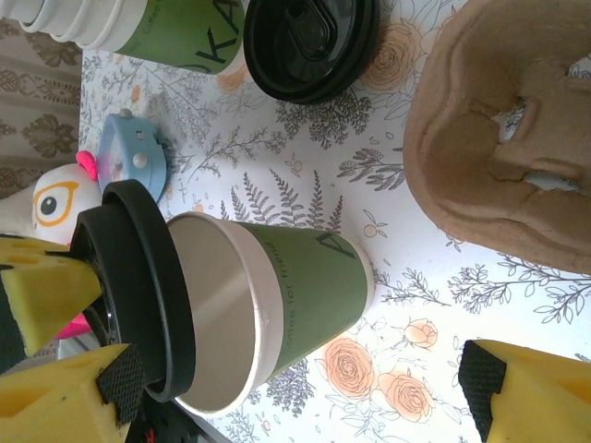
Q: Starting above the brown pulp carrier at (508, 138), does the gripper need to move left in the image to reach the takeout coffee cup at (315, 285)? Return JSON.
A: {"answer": "yes"}
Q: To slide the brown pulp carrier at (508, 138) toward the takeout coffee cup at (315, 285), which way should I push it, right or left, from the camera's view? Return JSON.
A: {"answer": "left"}
